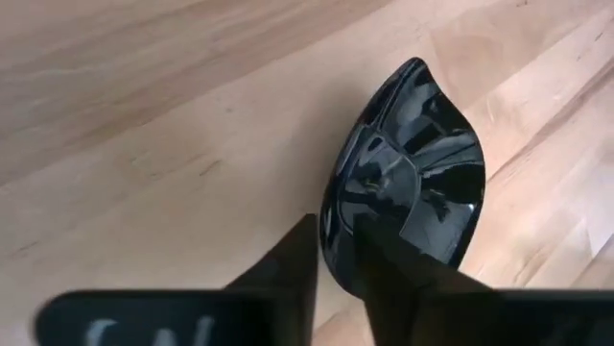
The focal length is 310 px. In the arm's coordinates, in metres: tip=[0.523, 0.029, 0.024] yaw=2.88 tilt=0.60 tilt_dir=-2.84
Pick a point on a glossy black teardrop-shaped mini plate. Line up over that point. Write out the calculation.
Glossy black teardrop-shaped mini plate: pixel (408, 182)
Going straight down, the gripper lands at: (338, 229)
Gap right in the picture ~ 0.028 m
Gap up in the picture ~ 0.017 m
Picture right, in the arm's axes = (cos(yaw), sin(yaw)) = (cos(2.88), sin(2.88)) = (-0.966, 0.259)
Picture up, in the arm's axes = (-sin(yaw), cos(yaw)) = (-0.259, -0.966)
Move = gap right * picture right + gap up * picture up = 0.028 * (-0.966, 0.259) + 0.017 * (-0.259, -0.966) = (-0.031, -0.009) m
Goal = tip + move = (0.523, 0.029) + (-0.031, -0.009) = (0.492, 0.020) m
Distance to move = sqrt((-0.031)**2 + (-0.009)**2) = 0.032 m
Lined up to begin with (within 0.02 m)? 0.032 >= 0.02, so no
